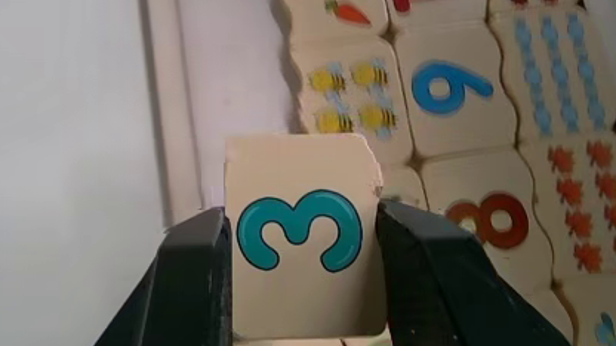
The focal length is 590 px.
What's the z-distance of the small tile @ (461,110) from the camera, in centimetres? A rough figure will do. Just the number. 15
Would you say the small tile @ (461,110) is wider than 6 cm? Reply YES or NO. NO
